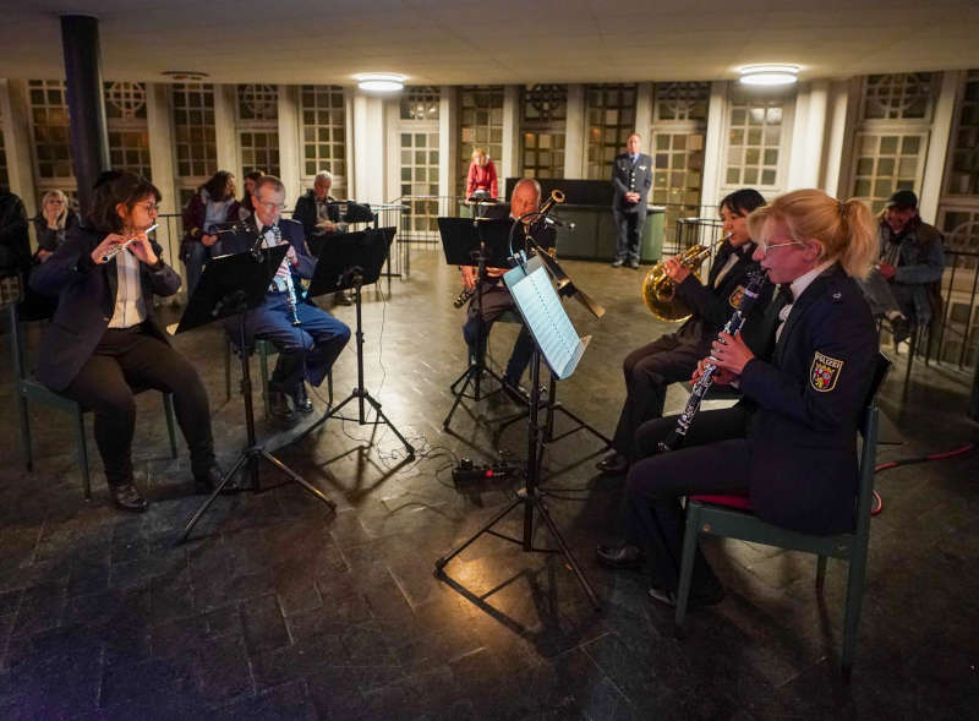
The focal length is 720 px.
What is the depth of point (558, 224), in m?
3.22
